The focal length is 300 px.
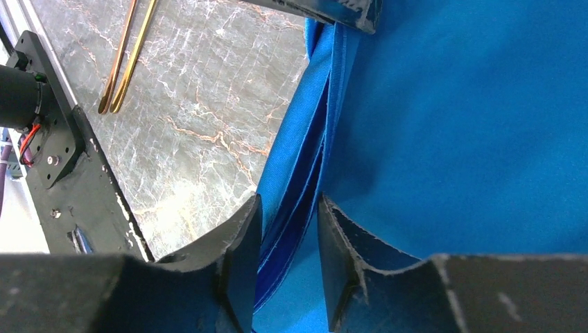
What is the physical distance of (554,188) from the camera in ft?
0.410

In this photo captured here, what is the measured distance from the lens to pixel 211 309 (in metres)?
0.061

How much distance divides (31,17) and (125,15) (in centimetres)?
19.5

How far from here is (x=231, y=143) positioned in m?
0.212

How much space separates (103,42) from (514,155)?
1.155 feet

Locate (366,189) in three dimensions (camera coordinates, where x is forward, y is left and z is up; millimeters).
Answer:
(162, -40, -12)

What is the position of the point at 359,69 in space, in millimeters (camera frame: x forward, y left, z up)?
(166, -37, 54)

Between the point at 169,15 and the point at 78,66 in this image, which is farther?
the point at 78,66

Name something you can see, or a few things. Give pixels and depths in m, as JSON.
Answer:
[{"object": "utensils", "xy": [132, 55], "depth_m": 0.269}]

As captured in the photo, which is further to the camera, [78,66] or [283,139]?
[78,66]

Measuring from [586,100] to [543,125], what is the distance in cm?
1.7

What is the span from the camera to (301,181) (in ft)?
0.518

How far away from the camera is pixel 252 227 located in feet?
0.372

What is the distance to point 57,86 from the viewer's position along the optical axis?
12.71 inches

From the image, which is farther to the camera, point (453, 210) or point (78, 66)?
point (78, 66)

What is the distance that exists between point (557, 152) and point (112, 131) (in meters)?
0.320

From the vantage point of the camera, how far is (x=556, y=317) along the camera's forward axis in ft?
0.097

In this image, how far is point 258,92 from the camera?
205mm
